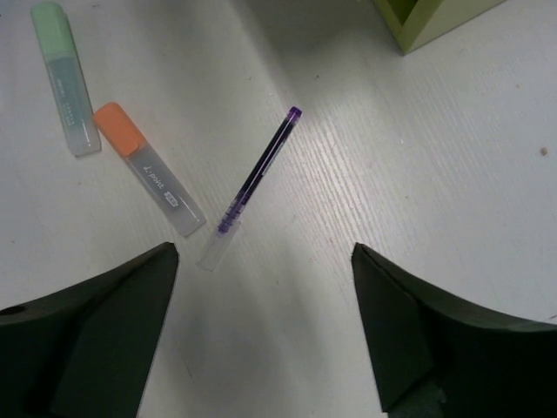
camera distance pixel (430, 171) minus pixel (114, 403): 17 centimeters.
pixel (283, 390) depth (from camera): 26 centimeters.
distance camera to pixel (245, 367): 26 centimeters.
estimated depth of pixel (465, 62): 27 centimeters.
